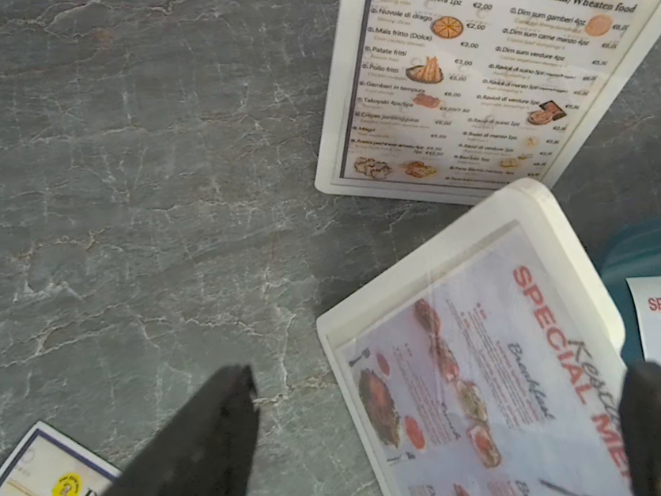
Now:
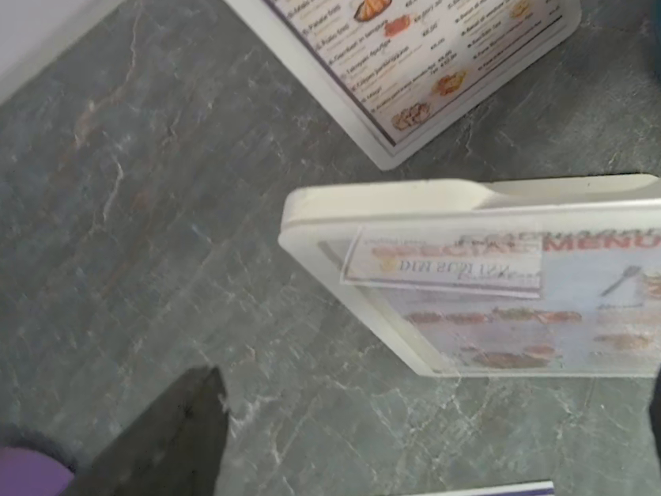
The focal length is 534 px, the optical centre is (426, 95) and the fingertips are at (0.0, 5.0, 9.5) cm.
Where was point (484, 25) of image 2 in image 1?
[477, 152]
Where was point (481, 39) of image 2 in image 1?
[466, 160]
